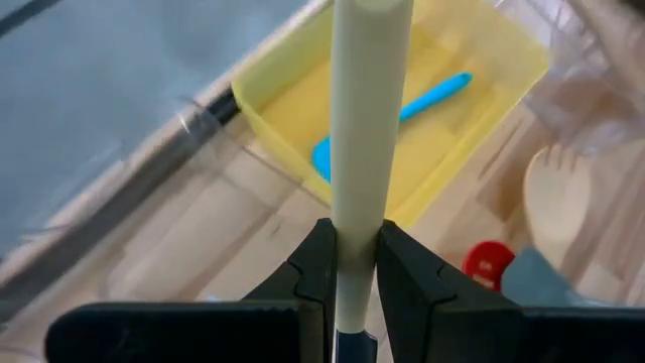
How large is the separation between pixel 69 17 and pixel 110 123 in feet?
0.46

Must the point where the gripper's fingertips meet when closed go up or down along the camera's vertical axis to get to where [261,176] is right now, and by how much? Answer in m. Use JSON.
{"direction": "up", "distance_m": 0.027}

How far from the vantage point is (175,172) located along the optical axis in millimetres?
297

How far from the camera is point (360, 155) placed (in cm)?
8.5

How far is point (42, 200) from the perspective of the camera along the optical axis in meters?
0.28

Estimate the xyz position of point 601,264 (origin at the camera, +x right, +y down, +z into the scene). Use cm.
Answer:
(27.4, 7.9, 32.0)

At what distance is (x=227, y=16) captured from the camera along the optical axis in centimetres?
35.8

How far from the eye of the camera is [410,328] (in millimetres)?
70

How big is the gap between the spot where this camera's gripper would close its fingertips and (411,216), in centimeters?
19.8

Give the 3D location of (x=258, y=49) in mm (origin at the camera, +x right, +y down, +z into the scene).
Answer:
(-70, -143, 344)

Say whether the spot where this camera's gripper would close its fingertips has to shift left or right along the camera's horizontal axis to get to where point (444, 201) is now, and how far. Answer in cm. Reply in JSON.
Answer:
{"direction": "right", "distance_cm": 10.7}

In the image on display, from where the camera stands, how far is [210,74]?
1.076ft

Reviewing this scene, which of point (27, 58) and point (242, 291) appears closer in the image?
point (242, 291)

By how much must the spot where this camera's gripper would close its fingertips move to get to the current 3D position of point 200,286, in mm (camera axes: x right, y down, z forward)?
(-114, 66, 163)

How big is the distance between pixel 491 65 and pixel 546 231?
18.7cm

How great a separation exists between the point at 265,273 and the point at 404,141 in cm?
18.6

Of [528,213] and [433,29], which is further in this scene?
[433,29]

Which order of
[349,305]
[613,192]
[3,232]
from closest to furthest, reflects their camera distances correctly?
[349,305]
[3,232]
[613,192]

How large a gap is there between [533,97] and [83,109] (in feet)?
1.55

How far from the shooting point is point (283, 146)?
28.1 centimetres

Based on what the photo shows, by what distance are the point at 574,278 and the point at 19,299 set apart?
0.48m

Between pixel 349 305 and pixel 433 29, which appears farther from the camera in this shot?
pixel 433 29

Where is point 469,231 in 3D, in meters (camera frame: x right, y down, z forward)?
(0.139, 0.045, 0.315)

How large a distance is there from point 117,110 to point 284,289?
0.32m

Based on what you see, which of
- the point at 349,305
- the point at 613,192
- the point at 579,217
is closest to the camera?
the point at 349,305

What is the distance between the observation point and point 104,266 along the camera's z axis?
0.27 m

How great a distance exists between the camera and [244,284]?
277mm
